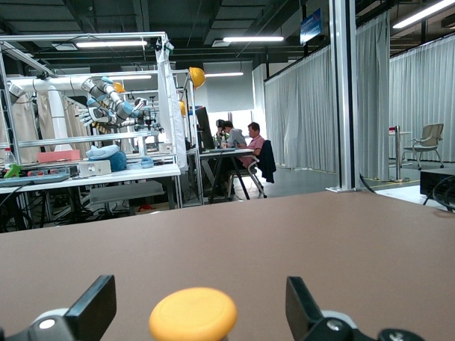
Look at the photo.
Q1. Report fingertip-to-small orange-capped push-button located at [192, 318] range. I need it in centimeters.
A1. about 5.2 cm

